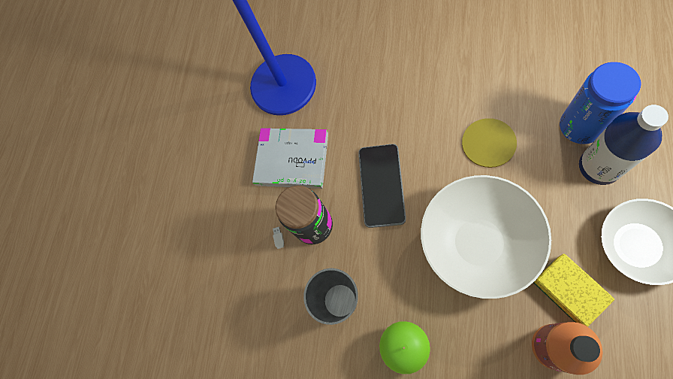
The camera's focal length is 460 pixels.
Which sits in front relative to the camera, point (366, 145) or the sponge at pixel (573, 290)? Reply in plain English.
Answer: It's the sponge at pixel (573, 290).
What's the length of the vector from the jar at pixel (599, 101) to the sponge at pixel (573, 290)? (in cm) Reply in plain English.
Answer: ~27.3 centimetres
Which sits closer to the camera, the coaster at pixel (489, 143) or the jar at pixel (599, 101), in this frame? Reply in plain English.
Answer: Closer: the jar
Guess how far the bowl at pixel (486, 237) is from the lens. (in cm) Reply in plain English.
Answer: Somewhere near 74.4 centimetres.
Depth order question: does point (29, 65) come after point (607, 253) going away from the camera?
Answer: yep
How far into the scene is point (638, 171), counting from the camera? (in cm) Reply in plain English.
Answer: About 74.2 centimetres.
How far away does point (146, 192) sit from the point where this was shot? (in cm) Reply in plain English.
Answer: About 87.2 centimetres from the camera.
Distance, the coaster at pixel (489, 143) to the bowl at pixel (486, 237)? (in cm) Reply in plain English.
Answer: Roughly 16.4 centimetres.
